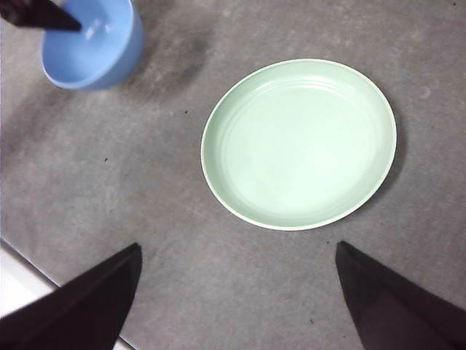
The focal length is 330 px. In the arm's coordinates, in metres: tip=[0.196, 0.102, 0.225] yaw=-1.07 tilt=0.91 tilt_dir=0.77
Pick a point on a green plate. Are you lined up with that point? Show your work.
Green plate: pixel (298, 142)
Spot straight below the gripper: (310, 311)
Gap right in the picture ≈ 0.005 m, after correcting for the viewing angle (in raw pixels, the point is left of the landing spot)
Gap up in the picture ≈ 0.169 m
Picture right, in the arm's axes = (cos(yaw), sin(yaw)) = (cos(-1.07), sin(-1.07)) = (0.480, -0.877)
Picture up, in the arm's axes = (-sin(yaw), cos(yaw)) = (0.877, 0.480)
Move = gap right * picture right + gap up * picture up = 0.005 * (0.480, -0.877) + 0.169 * (0.877, 0.480) = (0.151, 0.077) m
Goal = tip + move = (0.196, 0.102) + (0.151, 0.077) = (0.347, 0.179) m
Distance to move = sqrt(0.151^2 + 0.077^2) = 0.169 m
Lined up (within 0.02 m)? 0.169 >= 0.02, so no
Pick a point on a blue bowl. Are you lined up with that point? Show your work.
Blue bowl: pixel (91, 40)
Spot straight below the gripper: (310, 311)
Gap right in the picture ≈ -0.256 m
Gap up in the picture ≈ 0.344 m
Picture right, in the arm's axes = (cos(yaw), sin(yaw)) = (cos(-1.07), sin(-1.07)) = (0.480, -0.877)
Picture up, in the arm's axes = (-sin(yaw), cos(yaw)) = (0.877, 0.480)
Move = gap right * picture right + gap up * picture up = -0.256 * (0.480, -0.877) + 0.344 * (0.877, 0.480) = (0.179, 0.390) m
Goal = tip + move = (0.196, 0.102) + (0.179, 0.390) = (0.375, 0.492) m
Distance to move = sqrt(0.179^2 + 0.390^2) = 0.429 m
Lined up (within 0.02 m)? 0.429 >= 0.02, so no
